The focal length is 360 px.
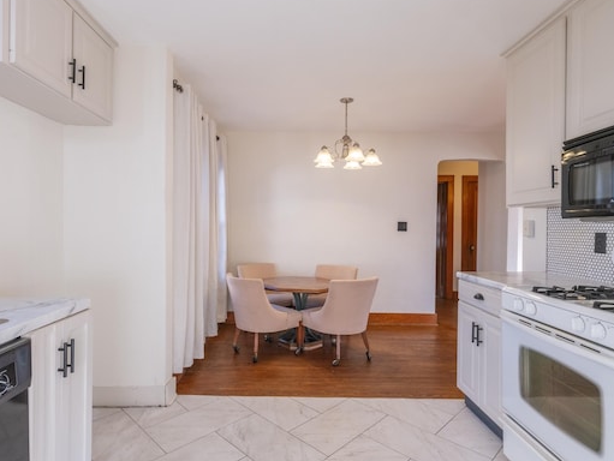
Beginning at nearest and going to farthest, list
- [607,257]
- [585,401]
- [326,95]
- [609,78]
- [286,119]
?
[585,401], [609,78], [607,257], [326,95], [286,119]

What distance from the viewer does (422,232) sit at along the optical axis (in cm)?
471

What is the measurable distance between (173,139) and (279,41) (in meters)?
1.06

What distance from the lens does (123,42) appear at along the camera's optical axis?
229cm

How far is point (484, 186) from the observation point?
17.9 feet

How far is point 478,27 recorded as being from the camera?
7.20 feet

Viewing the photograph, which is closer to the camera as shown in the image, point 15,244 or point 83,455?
point 83,455

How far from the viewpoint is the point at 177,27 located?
2.12 m

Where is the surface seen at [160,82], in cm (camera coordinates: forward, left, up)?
(234, 99, 100)

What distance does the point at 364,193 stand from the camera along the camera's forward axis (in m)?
4.67

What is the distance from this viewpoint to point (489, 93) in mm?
3273

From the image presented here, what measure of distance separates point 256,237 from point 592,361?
12.1ft

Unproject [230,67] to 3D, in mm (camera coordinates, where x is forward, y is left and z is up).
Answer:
(2693, 594, 1243)

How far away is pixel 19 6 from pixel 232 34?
1096 millimetres

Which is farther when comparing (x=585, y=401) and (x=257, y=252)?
(x=257, y=252)

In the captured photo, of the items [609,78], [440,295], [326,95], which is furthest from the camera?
[440,295]

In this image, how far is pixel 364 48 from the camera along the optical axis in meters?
2.41

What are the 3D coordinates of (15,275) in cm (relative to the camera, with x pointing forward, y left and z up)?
(185, 160, -25)

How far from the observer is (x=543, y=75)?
7.09 ft

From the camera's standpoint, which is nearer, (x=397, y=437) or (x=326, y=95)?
(x=397, y=437)

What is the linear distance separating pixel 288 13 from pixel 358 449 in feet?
8.06

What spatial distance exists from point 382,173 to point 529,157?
96.1 inches

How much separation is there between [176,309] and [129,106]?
4.91 ft
